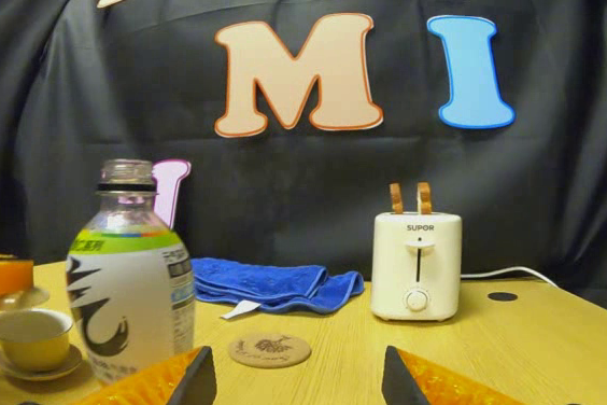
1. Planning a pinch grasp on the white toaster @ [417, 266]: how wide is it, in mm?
124 mm
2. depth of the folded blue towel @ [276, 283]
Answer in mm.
630 mm
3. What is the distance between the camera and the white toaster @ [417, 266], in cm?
44.9 cm
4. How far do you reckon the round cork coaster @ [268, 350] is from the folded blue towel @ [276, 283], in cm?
25.3 cm
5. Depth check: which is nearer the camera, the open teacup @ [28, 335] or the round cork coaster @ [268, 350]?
the open teacup
